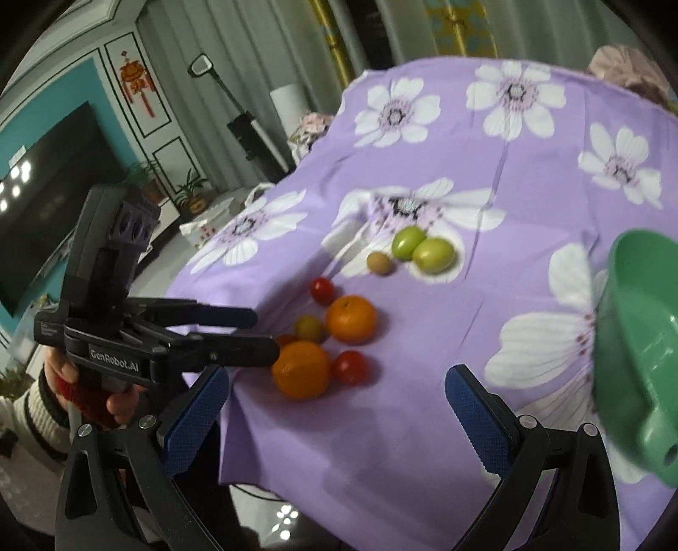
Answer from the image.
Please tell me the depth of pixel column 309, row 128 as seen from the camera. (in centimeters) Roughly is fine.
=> 67 centimeters
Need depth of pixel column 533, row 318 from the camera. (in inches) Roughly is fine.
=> 6 inches
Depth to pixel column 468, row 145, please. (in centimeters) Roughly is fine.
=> 40 centimeters
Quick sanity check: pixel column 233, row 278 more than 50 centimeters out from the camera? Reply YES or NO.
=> NO
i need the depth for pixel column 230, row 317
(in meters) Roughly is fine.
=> 0.21 meters
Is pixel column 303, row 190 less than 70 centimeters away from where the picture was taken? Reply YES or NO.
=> YES
